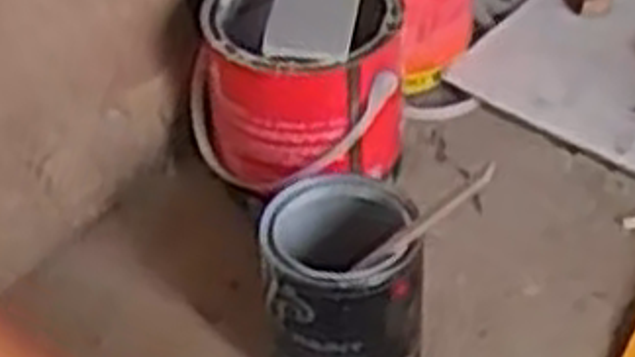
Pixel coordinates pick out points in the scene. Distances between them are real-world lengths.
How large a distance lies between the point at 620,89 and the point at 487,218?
0.646 feet

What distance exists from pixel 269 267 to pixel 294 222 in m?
0.046

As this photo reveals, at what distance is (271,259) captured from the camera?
895mm

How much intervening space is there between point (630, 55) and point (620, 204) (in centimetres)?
19.2

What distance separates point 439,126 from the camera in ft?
3.850

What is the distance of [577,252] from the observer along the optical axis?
1.044 m

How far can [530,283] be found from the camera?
1.020 m

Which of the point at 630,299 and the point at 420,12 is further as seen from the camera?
the point at 420,12

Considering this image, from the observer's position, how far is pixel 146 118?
3.627 ft

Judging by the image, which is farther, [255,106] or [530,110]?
[530,110]

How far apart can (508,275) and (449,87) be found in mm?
224

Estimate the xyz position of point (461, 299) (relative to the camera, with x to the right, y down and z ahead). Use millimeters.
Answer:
(106, 89, 1010)

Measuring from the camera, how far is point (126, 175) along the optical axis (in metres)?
1.089

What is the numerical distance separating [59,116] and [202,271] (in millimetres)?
162

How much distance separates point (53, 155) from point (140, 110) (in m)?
0.101

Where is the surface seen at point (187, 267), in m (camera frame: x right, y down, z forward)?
(-0.101, 0.069, 1.066)

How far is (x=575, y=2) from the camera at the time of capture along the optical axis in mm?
1257

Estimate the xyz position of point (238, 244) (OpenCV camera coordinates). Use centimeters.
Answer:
(-6.4, 5.3, 111.2)

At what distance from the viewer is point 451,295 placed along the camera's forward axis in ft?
3.325

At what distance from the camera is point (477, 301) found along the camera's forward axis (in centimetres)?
101.1
